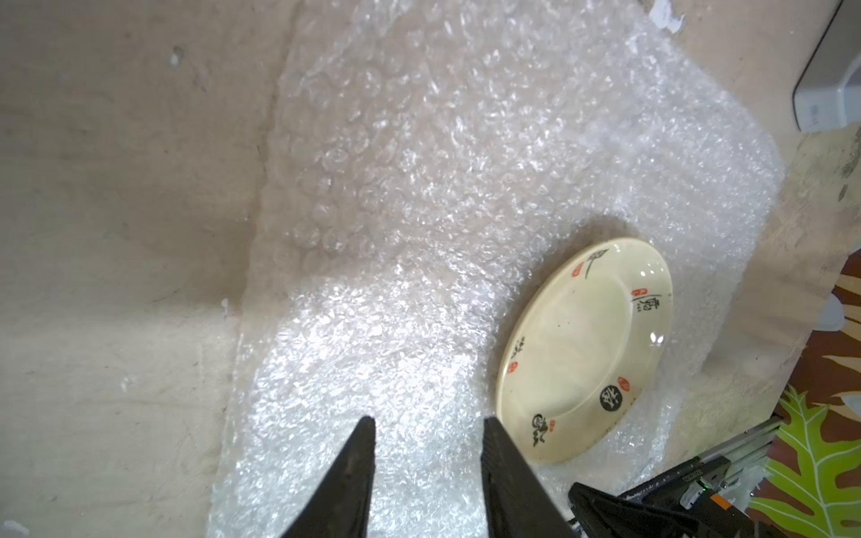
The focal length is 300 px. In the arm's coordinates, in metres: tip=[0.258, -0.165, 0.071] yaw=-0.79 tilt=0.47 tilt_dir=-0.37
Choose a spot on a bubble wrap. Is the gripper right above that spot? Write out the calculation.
Bubble wrap: at (485, 135)
Spot straight below the gripper: (376, 341)
Error right in the picture ≈ 0.055 m
Error up in the picture ≈ 0.090 m
Picture right, in the arm's axes = (cos(yaw), sin(yaw)) = (cos(-0.79), sin(-0.79)) = (0.704, -0.710)
Picture up, in the arm's axes = (-sin(yaw), cos(yaw)) = (0.710, 0.704)
Move = error right * picture right + error up * picture up = 0.055 * (0.704, -0.710) + 0.090 * (0.710, 0.704) = (0.103, 0.024) m
New position = tip + move = (0.258, -0.165) + (0.103, 0.024) = (0.361, -0.141) m
Distance to move = sqrt(0.103^2 + 0.024^2) = 0.106 m
Lined up (within 0.02 m)? 0.106 >= 0.02, so no
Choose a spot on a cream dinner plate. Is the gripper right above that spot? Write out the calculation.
Cream dinner plate: at (590, 335)
Spot straight below the gripper: (376, 341)
Error right in the picture ≈ 0.156 m
Error up in the picture ≈ -0.032 m
Picture right, in the arm's axes = (cos(yaw), sin(yaw)) = (cos(-0.79), sin(-0.79)) = (0.704, -0.710)
Picture up, in the arm's axes = (-sin(yaw), cos(yaw)) = (0.710, 0.704)
Move = error right * picture right + error up * picture up = 0.156 * (0.704, -0.710) + (-0.032) * (0.710, 0.704) = (0.087, -0.133) m
New position = tip + move = (0.258, -0.165) + (0.087, -0.133) = (0.345, -0.298) m
Distance to move = sqrt(0.087^2 + (-0.133)^2) = 0.159 m
Lined up (within 0.02 m)? 0.159 >= 0.02, so no
